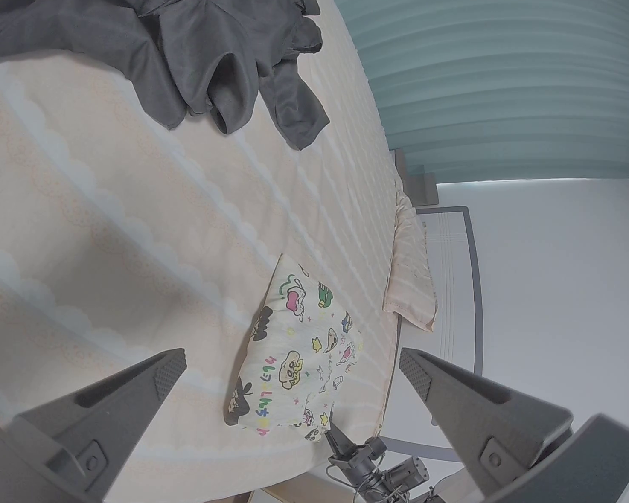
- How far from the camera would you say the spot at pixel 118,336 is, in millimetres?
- 114 millimetres
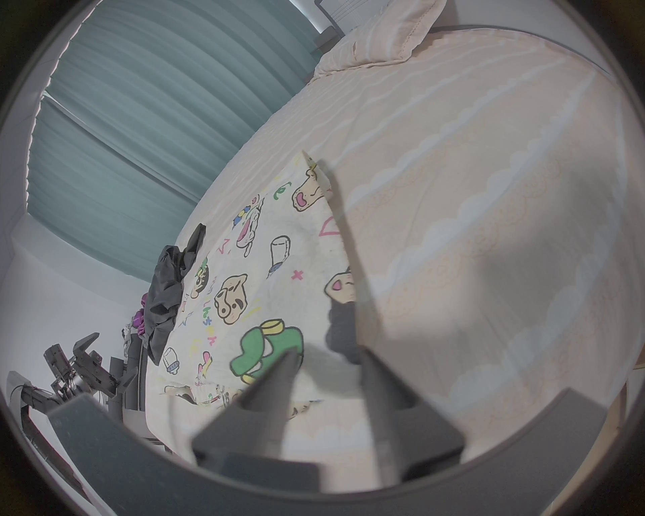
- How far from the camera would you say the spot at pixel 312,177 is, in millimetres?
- 151 millimetres
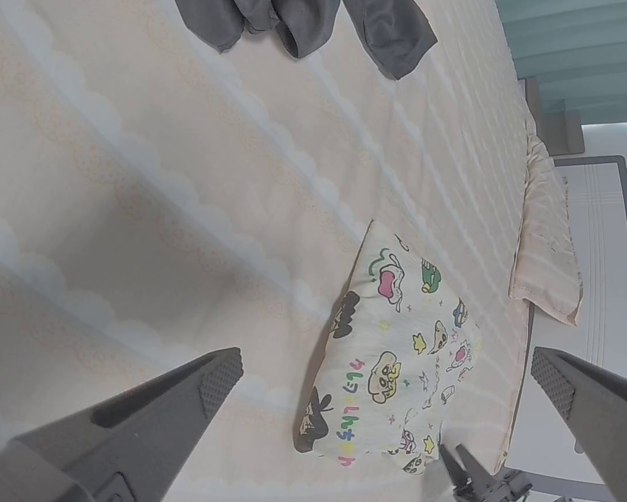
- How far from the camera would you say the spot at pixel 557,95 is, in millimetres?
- 1152 millimetres
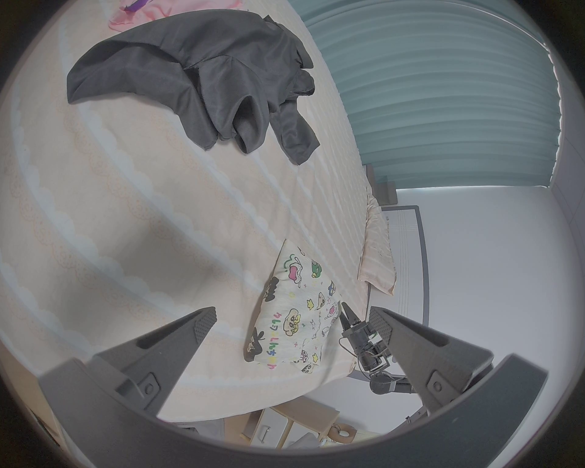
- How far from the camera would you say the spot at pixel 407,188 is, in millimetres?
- 1477 millimetres
